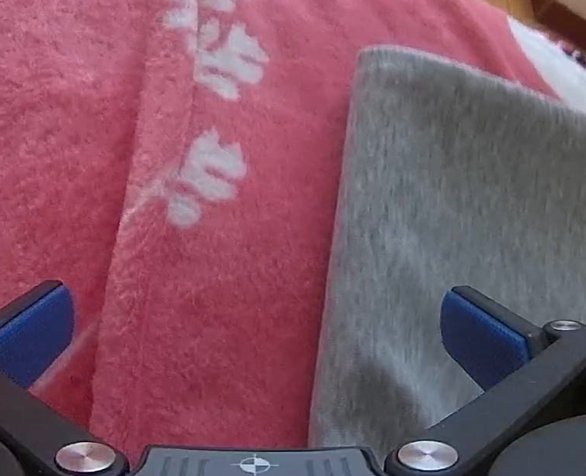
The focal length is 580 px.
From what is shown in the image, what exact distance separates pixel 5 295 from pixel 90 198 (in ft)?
0.134

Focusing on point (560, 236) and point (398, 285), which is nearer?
point (398, 285)

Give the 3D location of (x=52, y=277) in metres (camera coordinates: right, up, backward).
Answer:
(-0.070, -0.013, -0.161)

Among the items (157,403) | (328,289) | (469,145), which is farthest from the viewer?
(469,145)

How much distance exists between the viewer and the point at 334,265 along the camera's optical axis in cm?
18.9

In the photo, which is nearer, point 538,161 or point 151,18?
point 151,18

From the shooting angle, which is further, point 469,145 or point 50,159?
point 469,145

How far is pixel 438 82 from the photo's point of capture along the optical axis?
0.216m

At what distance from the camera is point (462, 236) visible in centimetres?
21.2

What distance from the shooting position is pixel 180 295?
0.178m

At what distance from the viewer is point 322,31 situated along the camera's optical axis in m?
0.243

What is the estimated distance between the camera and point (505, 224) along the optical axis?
223 mm

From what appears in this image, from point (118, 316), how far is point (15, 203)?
0.150 ft

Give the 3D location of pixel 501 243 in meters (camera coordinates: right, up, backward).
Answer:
(0.082, -0.004, -0.219)

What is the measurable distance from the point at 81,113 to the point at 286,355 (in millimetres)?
102

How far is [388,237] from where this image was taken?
19.4 centimetres

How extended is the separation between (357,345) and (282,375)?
26 mm

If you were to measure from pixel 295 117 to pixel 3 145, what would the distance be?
110 mm

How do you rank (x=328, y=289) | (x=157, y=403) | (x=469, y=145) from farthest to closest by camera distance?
1. (x=469, y=145)
2. (x=328, y=289)
3. (x=157, y=403)

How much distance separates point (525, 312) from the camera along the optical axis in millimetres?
214

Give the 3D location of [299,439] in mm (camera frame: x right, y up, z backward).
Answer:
(3, -64, -176)

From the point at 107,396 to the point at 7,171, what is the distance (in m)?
0.073

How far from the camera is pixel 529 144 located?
0.229 m
